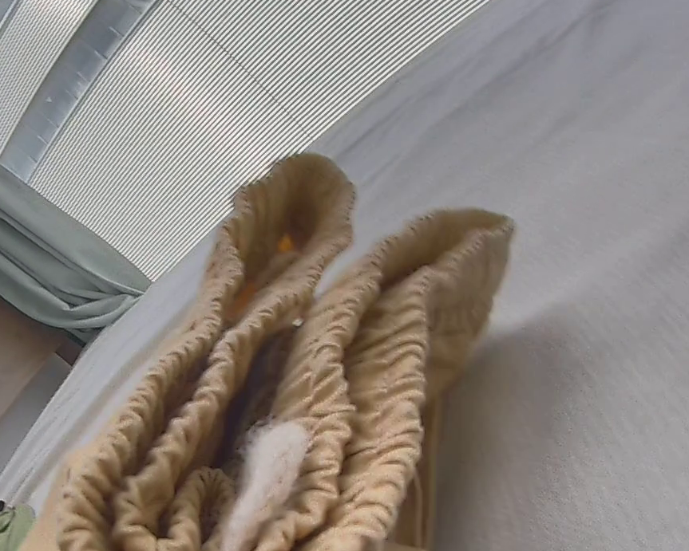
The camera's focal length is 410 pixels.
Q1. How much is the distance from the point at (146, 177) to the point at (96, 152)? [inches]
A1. about 6.6 inches

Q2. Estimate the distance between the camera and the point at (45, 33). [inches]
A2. about 36.3 inches

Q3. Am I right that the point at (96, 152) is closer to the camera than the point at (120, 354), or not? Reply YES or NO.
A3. NO

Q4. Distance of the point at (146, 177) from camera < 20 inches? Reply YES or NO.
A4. NO

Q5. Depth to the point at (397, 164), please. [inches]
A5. about 13.9 inches

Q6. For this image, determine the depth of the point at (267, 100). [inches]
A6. about 42.8 inches

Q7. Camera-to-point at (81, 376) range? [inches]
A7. about 30.3 inches

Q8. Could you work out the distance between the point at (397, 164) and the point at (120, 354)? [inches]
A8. about 20.8 inches

